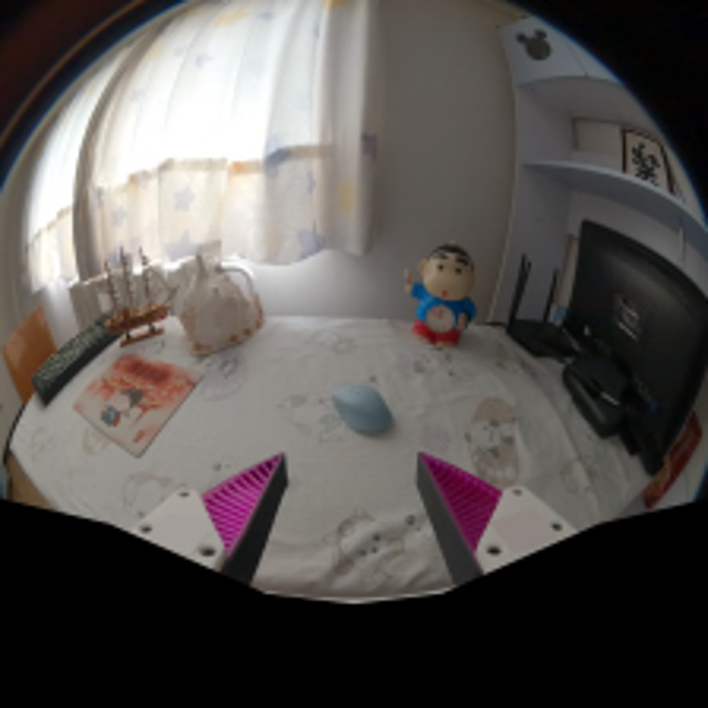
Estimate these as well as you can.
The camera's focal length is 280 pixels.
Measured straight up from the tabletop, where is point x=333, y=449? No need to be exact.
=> About 0 centimetres
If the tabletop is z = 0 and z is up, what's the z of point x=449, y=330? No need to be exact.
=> About 4 centimetres
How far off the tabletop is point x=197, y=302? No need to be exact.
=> About 10 centimetres
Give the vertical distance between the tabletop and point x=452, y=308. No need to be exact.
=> About 9 centimetres
